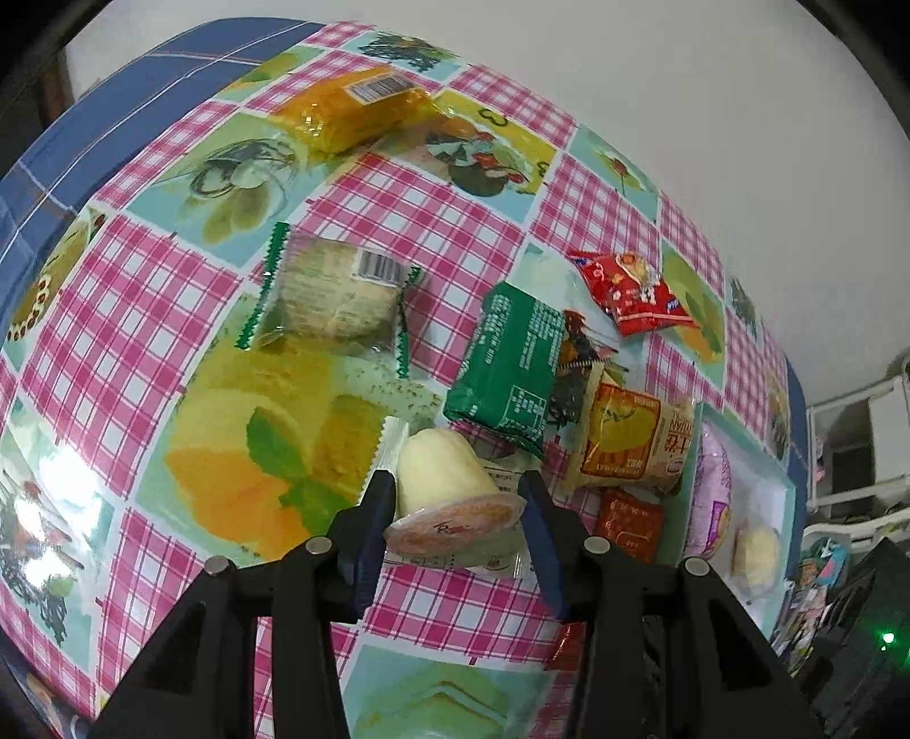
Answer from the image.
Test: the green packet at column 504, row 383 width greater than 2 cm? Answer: Yes
